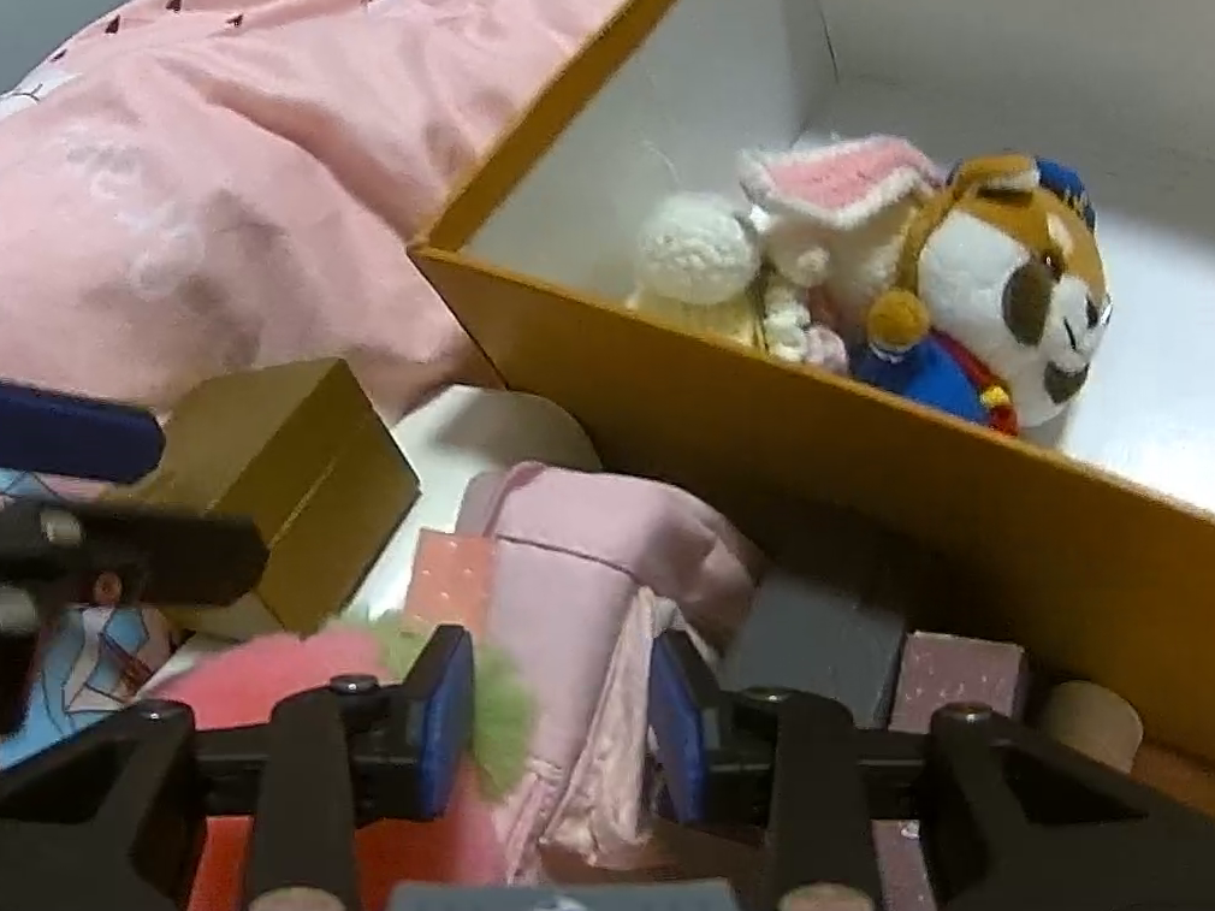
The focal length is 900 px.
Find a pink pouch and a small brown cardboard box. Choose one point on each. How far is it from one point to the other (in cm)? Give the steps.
Pink pouch: pixel (603, 558), depth ≈ 17.8 cm
Small brown cardboard box: pixel (289, 449), depth ≈ 19.7 cm
Gap in the image plane ≈ 7.4 cm
Depth gap = 19.7 − 17.8 = 1.9 cm
Total distance = √(gap in the image plane² + depth gap²) = √(7.4² + 1.9²) = 7.6 cm
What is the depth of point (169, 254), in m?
0.230
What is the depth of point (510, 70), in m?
0.269
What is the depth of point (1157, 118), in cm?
25.4
